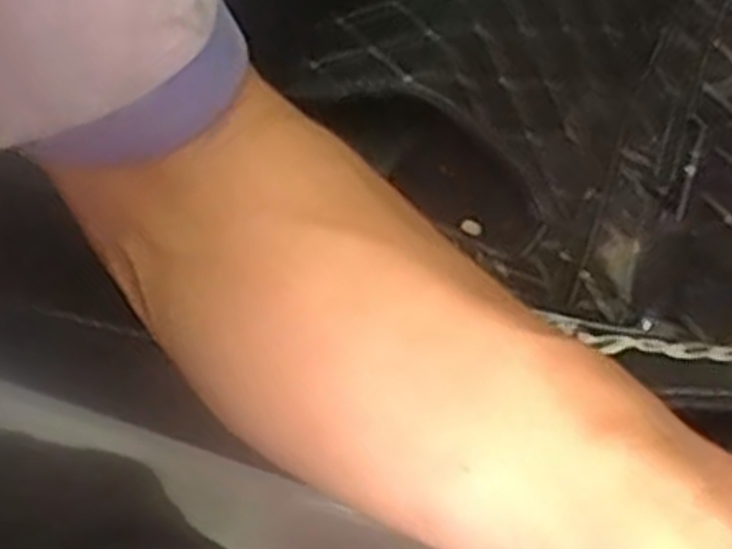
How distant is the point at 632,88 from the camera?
2.048 ft

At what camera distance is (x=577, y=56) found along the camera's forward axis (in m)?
0.616

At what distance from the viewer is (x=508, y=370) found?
0.222 metres

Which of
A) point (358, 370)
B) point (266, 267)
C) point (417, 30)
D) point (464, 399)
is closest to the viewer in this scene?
point (464, 399)

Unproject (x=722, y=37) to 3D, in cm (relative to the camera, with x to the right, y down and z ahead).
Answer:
(24.0, -16.0, 68.5)

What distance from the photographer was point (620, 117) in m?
0.609

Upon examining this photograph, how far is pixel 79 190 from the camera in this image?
1.140 ft

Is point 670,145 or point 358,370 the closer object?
point 358,370

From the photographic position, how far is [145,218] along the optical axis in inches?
12.89

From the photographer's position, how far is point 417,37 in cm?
56.9

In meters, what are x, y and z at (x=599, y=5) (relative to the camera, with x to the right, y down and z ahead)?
(0.147, -0.170, 0.651)

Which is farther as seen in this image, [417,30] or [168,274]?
[417,30]

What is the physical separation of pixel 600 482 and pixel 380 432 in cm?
7.0

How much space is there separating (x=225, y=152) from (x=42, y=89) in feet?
0.173

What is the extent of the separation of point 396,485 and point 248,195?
10.2cm

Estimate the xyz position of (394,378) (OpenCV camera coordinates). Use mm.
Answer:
(7, 25, 243)

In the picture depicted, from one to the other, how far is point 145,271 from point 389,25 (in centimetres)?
29.3

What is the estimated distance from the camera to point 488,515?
0.217m

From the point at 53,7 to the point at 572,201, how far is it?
13.41 inches

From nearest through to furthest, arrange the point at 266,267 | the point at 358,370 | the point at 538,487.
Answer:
the point at 538,487 → the point at 358,370 → the point at 266,267

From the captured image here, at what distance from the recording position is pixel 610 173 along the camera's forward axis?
1.909 feet

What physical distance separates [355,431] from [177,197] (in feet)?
0.349

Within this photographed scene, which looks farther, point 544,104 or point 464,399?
point 544,104
